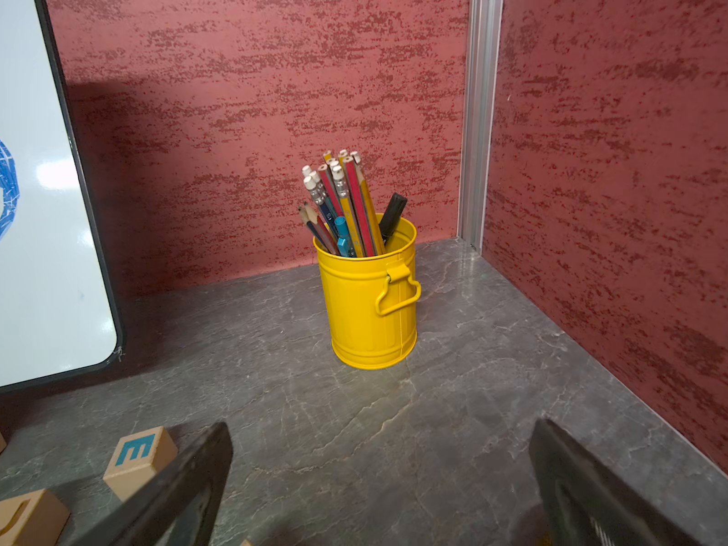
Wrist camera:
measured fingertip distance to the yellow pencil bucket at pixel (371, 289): 16 centimeters
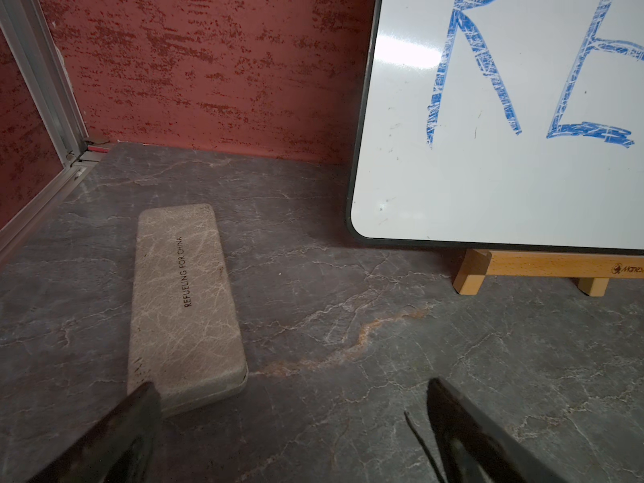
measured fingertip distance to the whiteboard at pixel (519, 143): 26 centimeters
